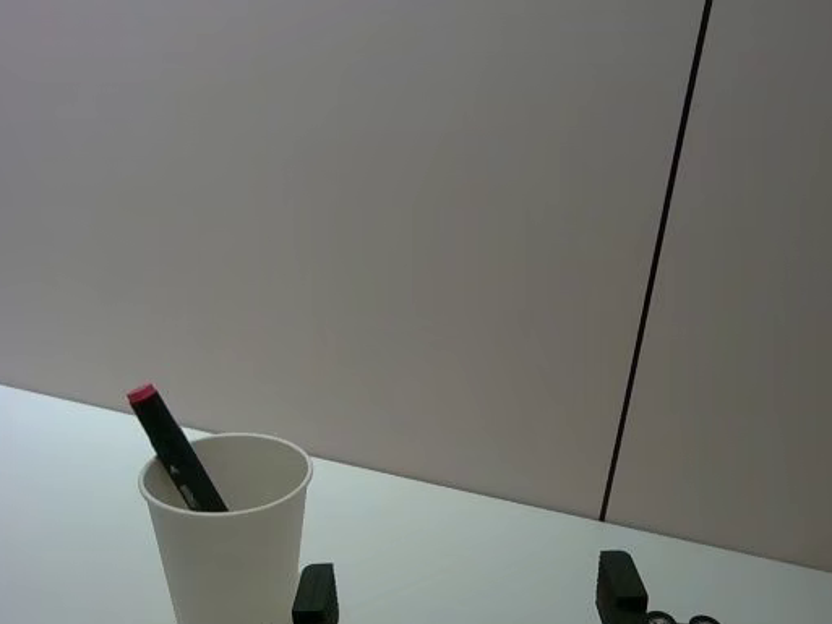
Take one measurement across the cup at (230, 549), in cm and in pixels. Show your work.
Physical size ~ 7.0 cm
Endpoints: (164, 568), (301, 530)
Size in pixels = sqrt((301 - 164)**2 + (568 - 530)**2) = 142 px
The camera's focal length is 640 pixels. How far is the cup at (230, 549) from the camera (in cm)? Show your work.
Depth = focal length * physical size / size in pixels = 640 * 7.0 / 142 = 31.5 cm
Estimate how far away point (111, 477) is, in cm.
52.6
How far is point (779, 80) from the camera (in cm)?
38.0
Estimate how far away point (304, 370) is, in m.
0.560
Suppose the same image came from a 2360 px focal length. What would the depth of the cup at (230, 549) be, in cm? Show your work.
Depth = focal length * physical size / size in pixels = 2360 * 7.0 / 142 = 116.3 cm
